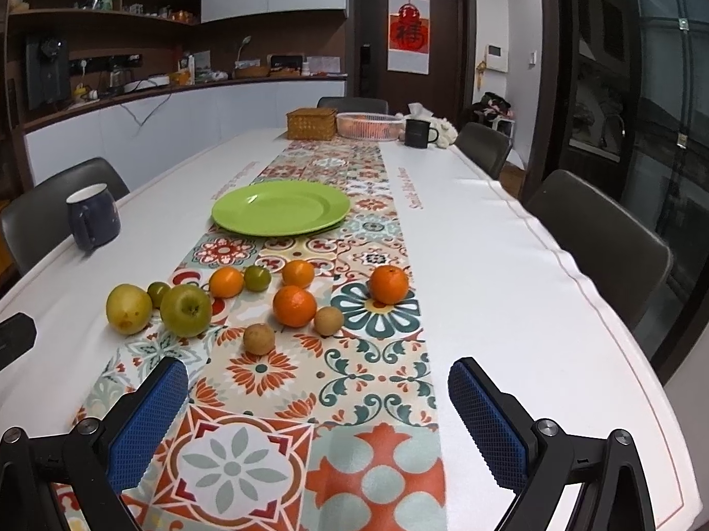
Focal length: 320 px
Input: As the camera sees it, on which side, left or right, is the dark blue mug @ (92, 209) free to be touched without a sideways swipe also catching the small round brown fruit @ (257, 338)?
Output: left
Input: If each object's y is its pixel distance from the top edge of the image, which is nearer zero, the dark blue mug or the small round brown fruit @ (257, 338)?
Output: the dark blue mug
Input: Turn the image a quarter turn counterclockwise. Which of the small round brown fruit @ (257, 338) or the dark blue mug would then be further left?
Output: the dark blue mug
Input: If the dark blue mug and the small round brown fruit @ (257, 338) swapped places, on which side of the small round brown fruit @ (257, 338) would the dark blue mug then be in the image, left or right?
Output: right
Input: If the small round brown fruit @ (257, 338) and the dark blue mug were lined up directly in front of the lens without changing how far each is from it, which would be at least partly hidden, the dark blue mug or the small round brown fruit @ (257, 338)?
Output: the dark blue mug
Input: Would someone be mistaken to describe the small round brown fruit @ (257, 338) as smaller than the dark blue mug?
Output: no
